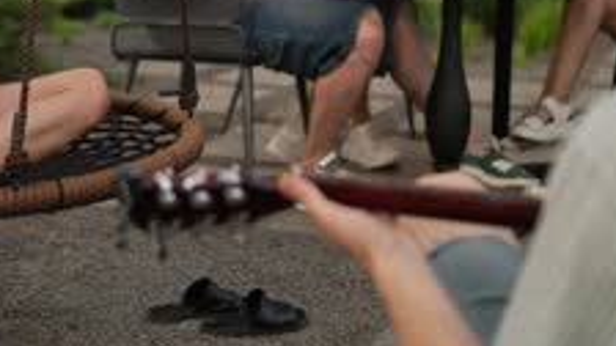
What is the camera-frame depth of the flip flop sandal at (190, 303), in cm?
371.7
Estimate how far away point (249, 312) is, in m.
3.63
